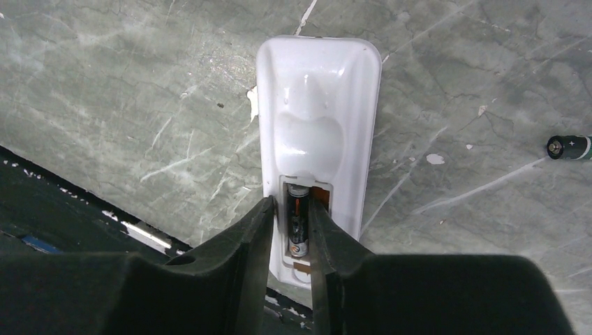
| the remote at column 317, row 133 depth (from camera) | 123 mm |
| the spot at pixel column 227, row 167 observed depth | 163 mm |
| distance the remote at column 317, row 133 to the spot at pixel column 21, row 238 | 230 mm |
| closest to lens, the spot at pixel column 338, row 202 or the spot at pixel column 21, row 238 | the spot at pixel column 338, row 202 |
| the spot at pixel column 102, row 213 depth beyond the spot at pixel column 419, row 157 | 49 mm |
